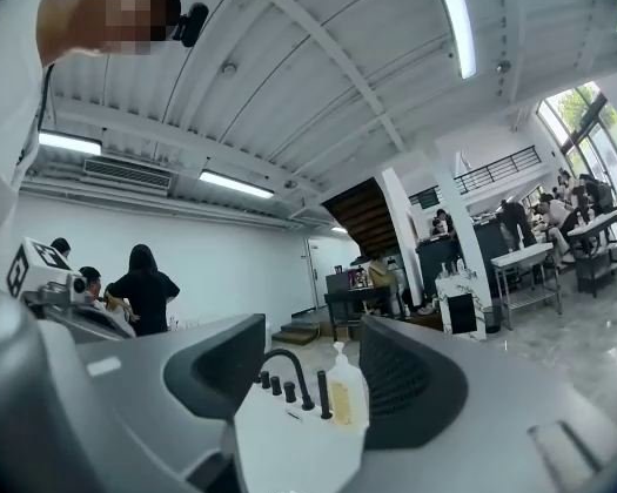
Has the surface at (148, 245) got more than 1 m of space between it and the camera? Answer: Yep.
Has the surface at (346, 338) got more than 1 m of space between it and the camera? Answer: Yep.
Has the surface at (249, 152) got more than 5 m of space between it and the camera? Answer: Nope.
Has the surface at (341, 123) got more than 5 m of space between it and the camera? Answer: Nope.
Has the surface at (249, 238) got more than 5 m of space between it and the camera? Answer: Nope.
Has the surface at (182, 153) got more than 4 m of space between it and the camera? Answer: Nope.
